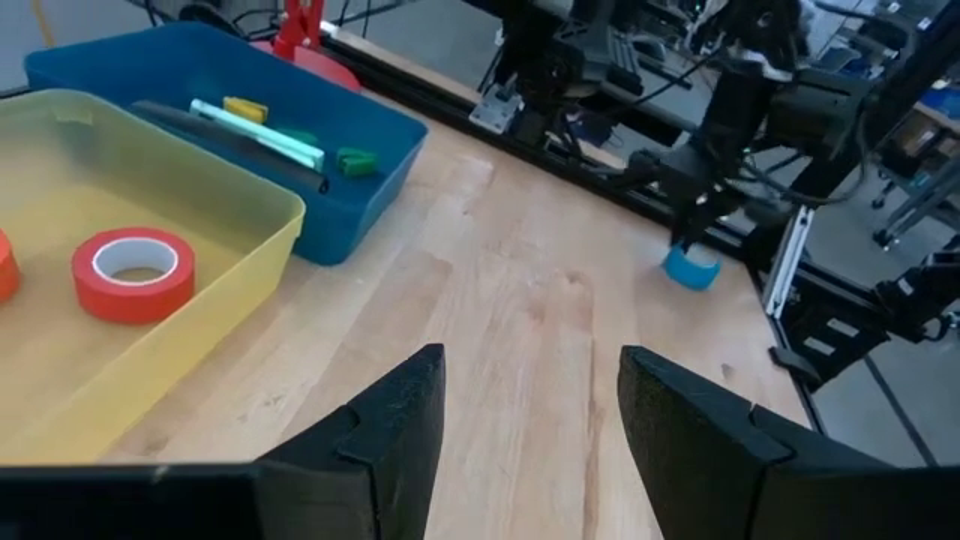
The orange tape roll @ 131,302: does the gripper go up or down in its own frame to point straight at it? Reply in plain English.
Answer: In the gripper's frame, pointing straight at the orange tape roll @ 131,302 requires the gripper to move down.
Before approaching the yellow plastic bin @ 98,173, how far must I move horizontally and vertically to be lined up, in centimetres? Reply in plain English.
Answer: Aligning the claw with the yellow plastic bin in the gripper's frame takes 29.4 cm to the left and 0.6 cm up.
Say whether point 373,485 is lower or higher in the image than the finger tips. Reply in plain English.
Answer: Point 373,485 is lower in the image.
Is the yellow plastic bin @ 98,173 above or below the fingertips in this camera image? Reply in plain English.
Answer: In the camera image, the yellow plastic bin @ 98,173 is above the fingertips.
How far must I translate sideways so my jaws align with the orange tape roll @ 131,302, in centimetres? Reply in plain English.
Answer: The sideways correction needed to align the end effector with the orange tape roll @ 131,302 is 21.2 cm to the left.
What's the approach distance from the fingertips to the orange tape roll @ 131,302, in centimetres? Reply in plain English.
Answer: Projected onto the approach axis, the distance from the fingertips to the orange tape roll @ 131,302 comes to 15.5 cm.
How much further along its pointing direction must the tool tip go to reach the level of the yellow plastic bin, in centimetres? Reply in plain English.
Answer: For the fingertips to be even with the yellow plastic bin, the arm must advance 25.9 cm.
